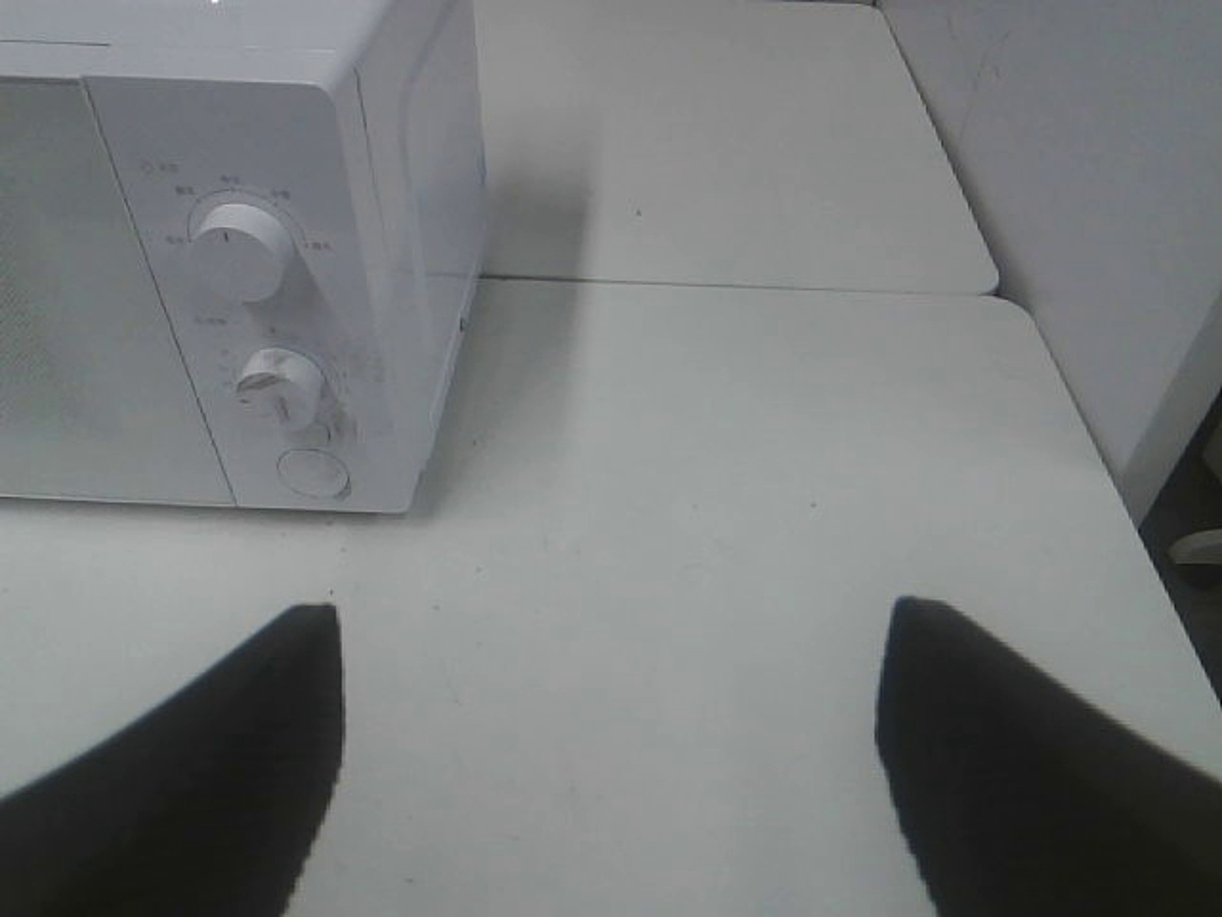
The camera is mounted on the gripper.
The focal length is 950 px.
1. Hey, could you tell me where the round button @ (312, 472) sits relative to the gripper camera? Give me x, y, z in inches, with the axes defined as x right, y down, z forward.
(-6.0, 1.0, 19.3)
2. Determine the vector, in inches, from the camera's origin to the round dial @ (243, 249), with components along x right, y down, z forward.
(-5.7, -2.7, 14.9)
